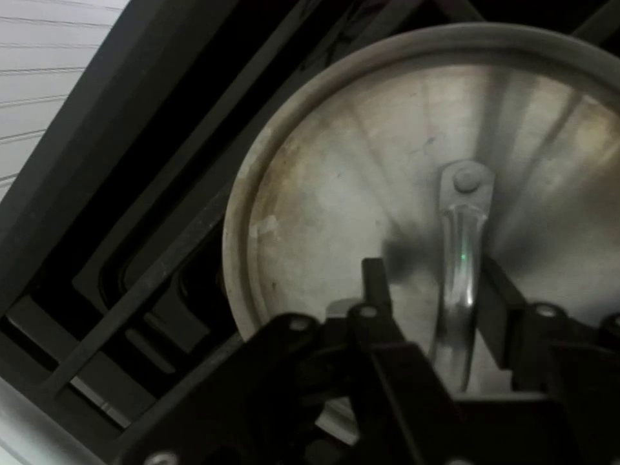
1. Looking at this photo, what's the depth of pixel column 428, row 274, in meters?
0.171 m.
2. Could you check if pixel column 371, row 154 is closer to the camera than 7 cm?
Nope.
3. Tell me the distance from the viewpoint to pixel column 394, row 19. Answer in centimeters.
16.5 cm.
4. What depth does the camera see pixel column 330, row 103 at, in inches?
6.8 in.
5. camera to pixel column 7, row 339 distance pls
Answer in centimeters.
28.1 cm.
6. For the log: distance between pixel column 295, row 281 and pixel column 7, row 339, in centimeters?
19.0 cm.
